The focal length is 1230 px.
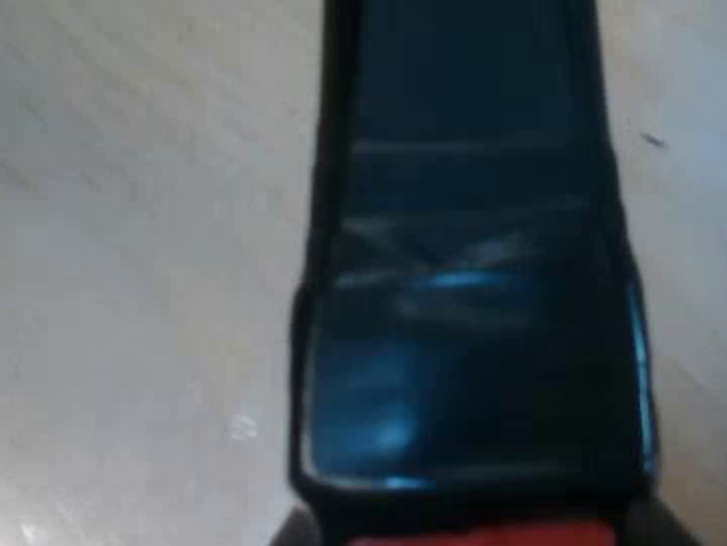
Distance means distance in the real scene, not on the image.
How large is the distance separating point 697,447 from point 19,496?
10.5cm

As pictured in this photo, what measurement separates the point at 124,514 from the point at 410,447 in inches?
4.51

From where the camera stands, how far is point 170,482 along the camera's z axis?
194 mm

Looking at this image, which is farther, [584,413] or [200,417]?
[200,417]

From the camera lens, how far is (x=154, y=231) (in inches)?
8.11

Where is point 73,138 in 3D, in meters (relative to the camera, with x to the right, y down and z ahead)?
(-0.048, -0.023, 0.212)

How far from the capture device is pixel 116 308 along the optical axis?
0.20m

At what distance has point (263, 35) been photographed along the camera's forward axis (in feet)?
0.70

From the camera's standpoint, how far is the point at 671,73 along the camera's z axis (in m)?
0.20

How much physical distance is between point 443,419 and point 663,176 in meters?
0.12

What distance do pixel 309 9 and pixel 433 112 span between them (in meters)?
0.13

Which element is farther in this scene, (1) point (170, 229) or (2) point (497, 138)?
(1) point (170, 229)

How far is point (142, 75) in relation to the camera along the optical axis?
214 mm

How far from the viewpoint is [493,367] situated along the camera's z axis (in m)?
0.09

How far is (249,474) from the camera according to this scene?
0.634 feet

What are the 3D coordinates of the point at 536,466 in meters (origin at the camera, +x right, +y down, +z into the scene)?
(0.013, 0.014, 0.089)

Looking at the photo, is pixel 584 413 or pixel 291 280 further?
pixel 291 280

